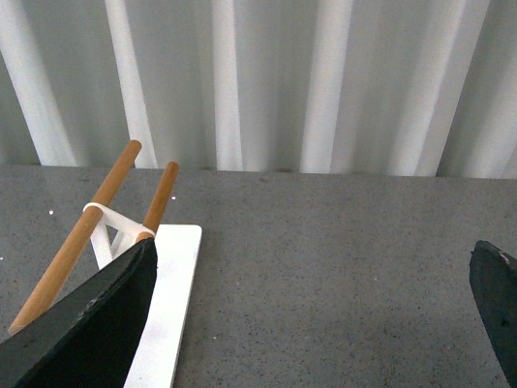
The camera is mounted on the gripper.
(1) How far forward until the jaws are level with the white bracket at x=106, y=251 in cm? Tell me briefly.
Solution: 20.0 centimetres from the fingertips.
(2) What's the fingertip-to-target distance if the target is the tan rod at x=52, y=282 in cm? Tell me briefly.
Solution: 23.5 centimetres from the fingertips.
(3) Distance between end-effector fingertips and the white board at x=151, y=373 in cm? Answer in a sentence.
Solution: It measures 31.7 centimetres.
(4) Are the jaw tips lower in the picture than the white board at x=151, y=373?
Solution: No.
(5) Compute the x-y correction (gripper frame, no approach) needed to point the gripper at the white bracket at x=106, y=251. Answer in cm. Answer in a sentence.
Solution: You'd move 16.7 centimetres left and 17.5 centimetres down.
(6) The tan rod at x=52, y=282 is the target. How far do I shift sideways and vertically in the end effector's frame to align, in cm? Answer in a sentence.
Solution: It's 16.1 centimetres left and 12.7 centimetres down.
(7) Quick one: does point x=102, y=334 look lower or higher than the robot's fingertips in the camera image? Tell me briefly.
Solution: Point x=102, y=334 is lower in the camera image.
